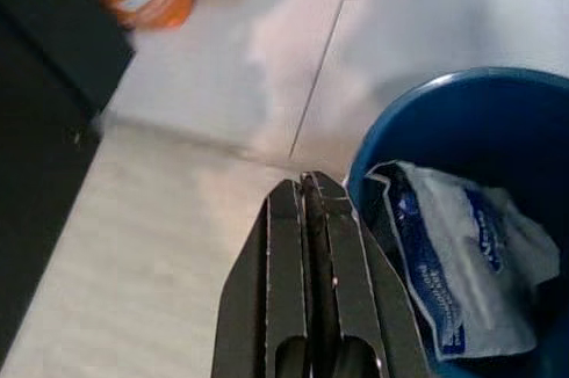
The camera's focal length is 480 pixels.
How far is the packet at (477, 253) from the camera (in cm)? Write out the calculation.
True size ≈ 18.3 cm
Endpoints: (450, 174), (513, 354)
Apparent size = √((513 - 450)² + (354 - 174)²) = 191 px
Distance = focal length × true size / apparent size = 480 × 18.3 / 191 = 46.0 cm
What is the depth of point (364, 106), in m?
0.798
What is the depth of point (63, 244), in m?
0.764
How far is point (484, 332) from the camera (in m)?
0.417
